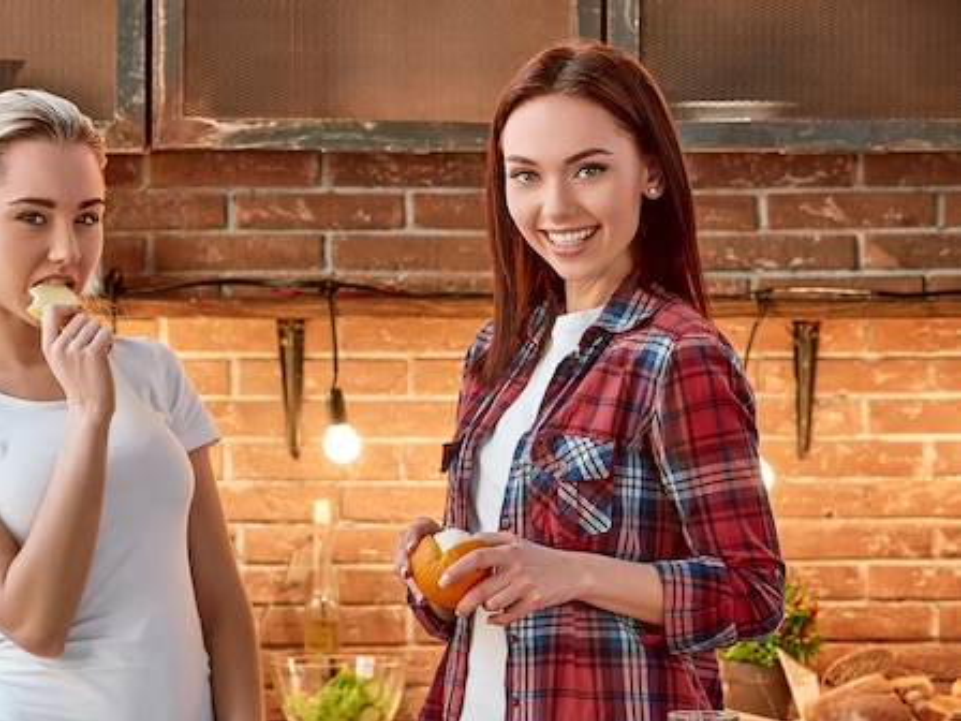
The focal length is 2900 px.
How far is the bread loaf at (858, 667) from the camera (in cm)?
431.8
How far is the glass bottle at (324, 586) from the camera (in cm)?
436.8
